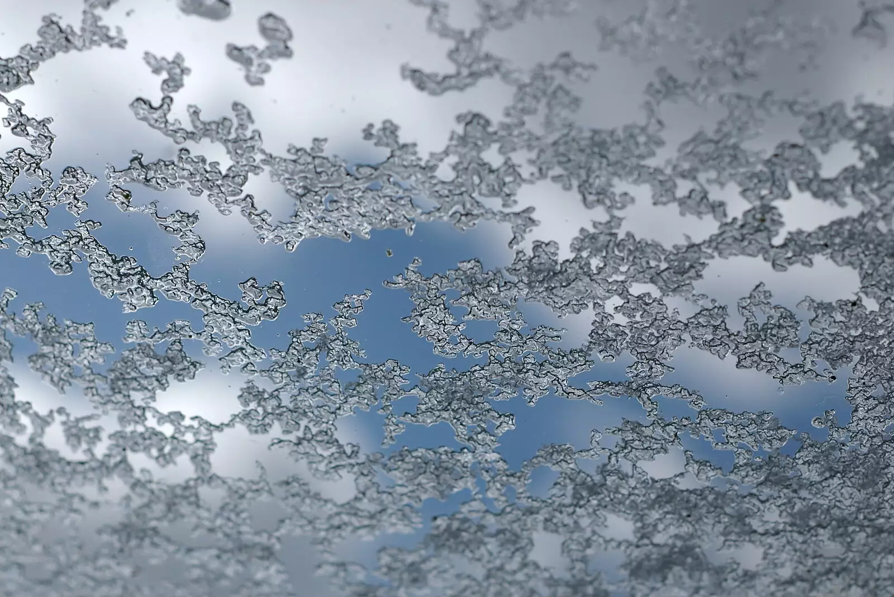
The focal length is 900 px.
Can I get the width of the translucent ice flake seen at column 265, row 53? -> 0.009 m
